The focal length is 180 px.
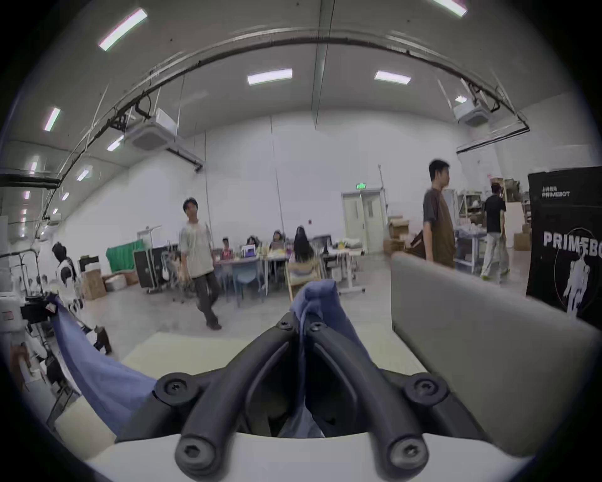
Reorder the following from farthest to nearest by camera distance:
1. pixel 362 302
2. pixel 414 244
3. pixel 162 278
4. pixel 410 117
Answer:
pixel 410 117, pixel 162 278, pixel 414 244, pixel 362 302

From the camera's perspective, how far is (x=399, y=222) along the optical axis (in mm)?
5396

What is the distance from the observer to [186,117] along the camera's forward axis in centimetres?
433.4

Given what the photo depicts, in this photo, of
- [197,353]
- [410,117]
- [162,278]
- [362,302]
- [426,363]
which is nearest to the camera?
[426,363]

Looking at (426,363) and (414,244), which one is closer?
(426,363)

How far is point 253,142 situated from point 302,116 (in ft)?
6.721

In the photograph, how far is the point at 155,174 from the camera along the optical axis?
18.691 ft

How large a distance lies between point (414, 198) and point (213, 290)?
7.029m

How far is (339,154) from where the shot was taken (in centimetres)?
574.0

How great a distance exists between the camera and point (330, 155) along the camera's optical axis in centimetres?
574.6

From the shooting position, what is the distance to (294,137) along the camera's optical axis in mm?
5680

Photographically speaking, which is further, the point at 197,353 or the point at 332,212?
the point at 332,212

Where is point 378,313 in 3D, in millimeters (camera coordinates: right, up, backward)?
(1052, -973, -2166)

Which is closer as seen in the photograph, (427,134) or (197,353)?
(197,353)

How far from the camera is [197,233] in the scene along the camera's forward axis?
217.8 cm

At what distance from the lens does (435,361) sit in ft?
1.777

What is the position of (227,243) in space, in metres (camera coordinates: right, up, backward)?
(-2.296, -0.069, -5.265)

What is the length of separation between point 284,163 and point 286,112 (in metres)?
2.182

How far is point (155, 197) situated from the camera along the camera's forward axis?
18.968ft

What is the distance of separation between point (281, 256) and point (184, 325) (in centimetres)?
218.6

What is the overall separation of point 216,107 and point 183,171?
2.798 m

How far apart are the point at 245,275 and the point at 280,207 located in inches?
131.48

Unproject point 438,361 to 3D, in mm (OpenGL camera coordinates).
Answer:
(620, -540, -520)
